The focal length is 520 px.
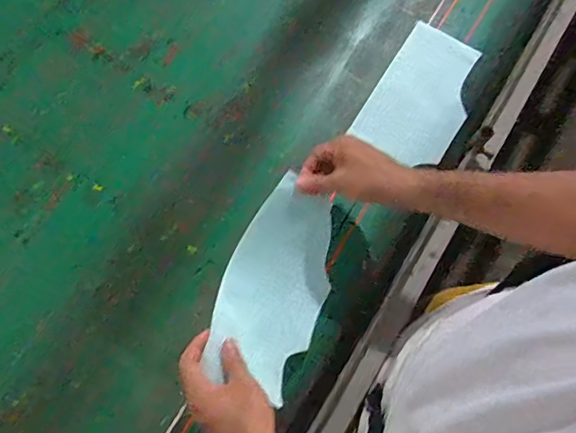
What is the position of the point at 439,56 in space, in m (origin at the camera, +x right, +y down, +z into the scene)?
(0.228, -0.240, 0.777)

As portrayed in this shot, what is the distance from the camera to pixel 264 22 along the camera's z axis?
0.796 m

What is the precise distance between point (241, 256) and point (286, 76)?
326 mm

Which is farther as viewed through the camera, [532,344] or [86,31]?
[86,31]

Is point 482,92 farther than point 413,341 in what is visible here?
Yes

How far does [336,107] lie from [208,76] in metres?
0.203

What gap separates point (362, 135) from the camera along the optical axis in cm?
77.5

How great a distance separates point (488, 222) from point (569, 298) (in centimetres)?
21.0

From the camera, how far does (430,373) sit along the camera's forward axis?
481 mm

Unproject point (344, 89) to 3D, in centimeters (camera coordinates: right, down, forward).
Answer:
(8.6, -19.5, 79.4)

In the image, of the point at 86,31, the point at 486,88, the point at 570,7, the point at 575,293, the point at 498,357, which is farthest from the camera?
the point at 486,88

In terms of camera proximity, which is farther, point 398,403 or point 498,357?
point 398,403

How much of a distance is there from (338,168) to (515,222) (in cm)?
19.7

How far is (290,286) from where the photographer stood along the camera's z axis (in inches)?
25.67

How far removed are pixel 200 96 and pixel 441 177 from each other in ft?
1.334

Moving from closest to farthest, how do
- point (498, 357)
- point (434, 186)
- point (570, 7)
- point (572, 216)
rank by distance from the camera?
point (498, 357) → point (572, 216) → point (434, 186) → point (570, 7)

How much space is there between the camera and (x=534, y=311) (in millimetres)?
375

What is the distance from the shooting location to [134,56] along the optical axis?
2.536 feet

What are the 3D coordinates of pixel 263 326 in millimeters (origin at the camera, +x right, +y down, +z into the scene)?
(-29, 130, 609)

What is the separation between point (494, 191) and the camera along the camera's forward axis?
52.9 cm

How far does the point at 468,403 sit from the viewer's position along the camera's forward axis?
0.382 meters

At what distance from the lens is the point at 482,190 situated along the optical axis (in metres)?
0.534

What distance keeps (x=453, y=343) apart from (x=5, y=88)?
0.715m
